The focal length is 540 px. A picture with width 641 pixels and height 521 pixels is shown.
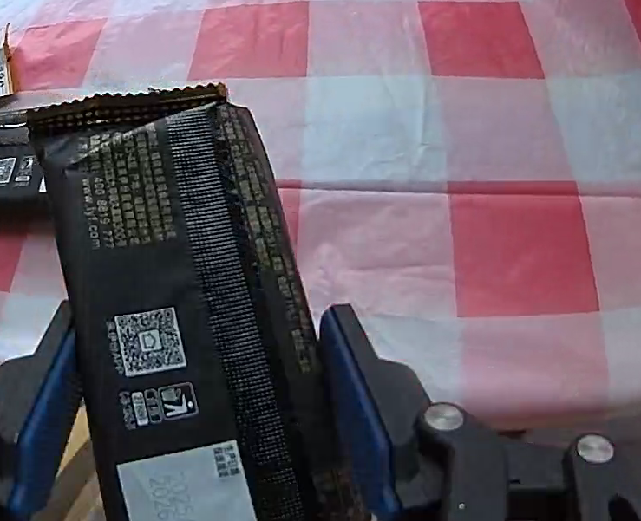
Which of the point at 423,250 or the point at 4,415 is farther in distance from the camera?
the point at 423,250

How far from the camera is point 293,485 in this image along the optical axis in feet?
0.336

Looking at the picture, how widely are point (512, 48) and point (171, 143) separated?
0.603ft

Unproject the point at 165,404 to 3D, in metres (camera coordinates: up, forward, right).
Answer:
(-0.029, 0.101, -0.030)

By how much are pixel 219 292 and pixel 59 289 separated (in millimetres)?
107

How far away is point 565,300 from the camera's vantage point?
0.178 metres

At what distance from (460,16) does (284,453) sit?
222 mm

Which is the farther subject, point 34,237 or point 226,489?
point 34,237

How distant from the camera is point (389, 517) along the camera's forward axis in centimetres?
7.4

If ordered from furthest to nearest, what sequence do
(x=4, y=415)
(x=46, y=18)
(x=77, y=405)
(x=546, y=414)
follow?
(x=46, y=18)
(x=546, y=414)
(x=77, y=405)
(x=4, y=415)

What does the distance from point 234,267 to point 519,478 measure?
73mm

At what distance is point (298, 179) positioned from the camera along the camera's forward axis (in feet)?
0.669

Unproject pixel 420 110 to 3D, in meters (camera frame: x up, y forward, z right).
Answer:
(0.061, 0.217, 0.043)

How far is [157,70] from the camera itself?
23.5cm

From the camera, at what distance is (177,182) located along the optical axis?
0.117 metres

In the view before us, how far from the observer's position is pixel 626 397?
0.530 ft

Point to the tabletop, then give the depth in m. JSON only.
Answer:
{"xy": [461, 3], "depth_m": 0.245}

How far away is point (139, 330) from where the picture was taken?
10.4 centimetres
